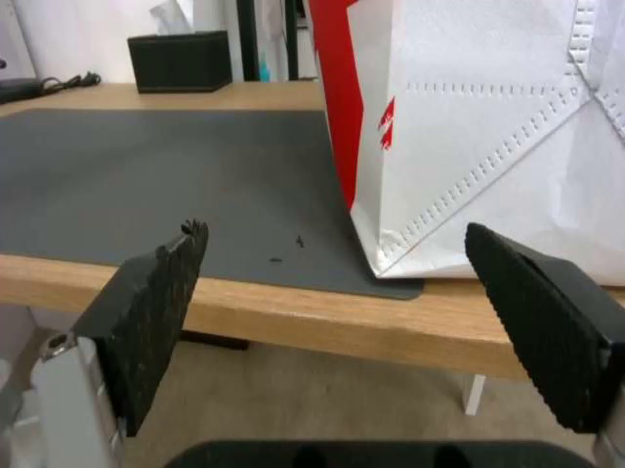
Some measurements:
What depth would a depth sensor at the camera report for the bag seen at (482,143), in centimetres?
I'd say 18.2 cm.
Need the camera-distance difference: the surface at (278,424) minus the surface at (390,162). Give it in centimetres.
Around 86.3 cm, I think.
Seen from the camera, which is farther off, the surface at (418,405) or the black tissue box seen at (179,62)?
the surface at (418,405)
